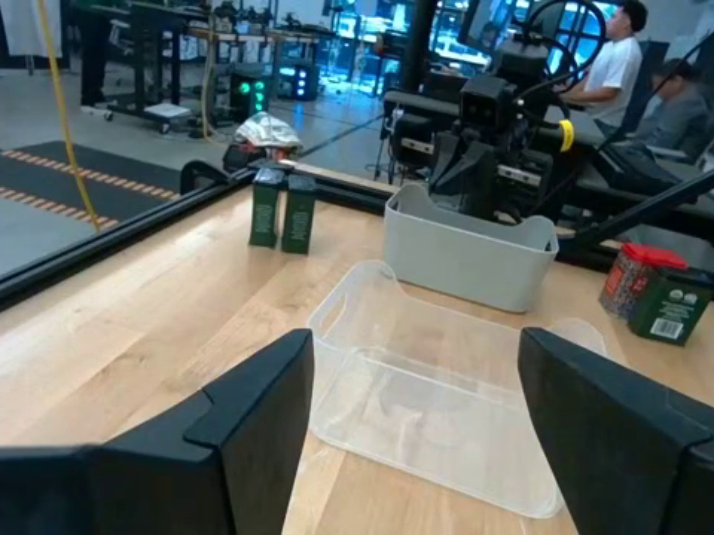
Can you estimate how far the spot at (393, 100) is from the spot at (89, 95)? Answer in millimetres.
approx. 4440 millimetres
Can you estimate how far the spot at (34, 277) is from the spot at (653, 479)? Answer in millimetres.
approx. 475 millimetres
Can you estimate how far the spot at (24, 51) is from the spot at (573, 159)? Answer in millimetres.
approx. 6171 millimetres
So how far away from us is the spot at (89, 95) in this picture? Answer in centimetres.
approx. 447 centimetres
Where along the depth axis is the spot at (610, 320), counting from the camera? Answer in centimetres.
approx. 56 centimetres
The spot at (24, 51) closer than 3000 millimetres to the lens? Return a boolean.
false
